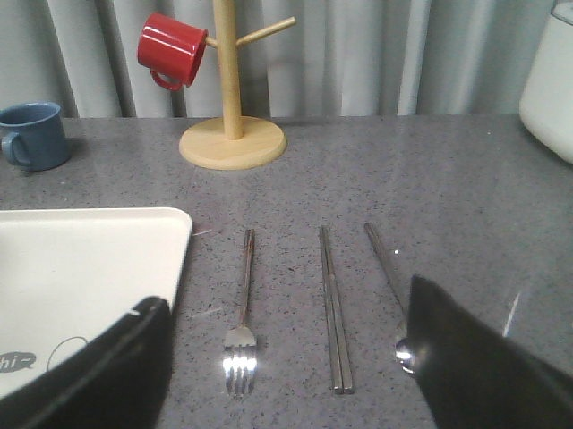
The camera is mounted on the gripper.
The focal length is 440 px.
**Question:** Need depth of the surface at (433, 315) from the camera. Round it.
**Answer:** 10 cm

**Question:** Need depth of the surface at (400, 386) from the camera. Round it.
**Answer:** 31 cm

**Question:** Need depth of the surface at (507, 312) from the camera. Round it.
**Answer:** 37 cm

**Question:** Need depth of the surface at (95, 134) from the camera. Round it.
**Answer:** 65 cm

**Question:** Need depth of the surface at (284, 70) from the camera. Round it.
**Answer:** 67 cm

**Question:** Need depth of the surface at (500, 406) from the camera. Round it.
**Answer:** 7 cm

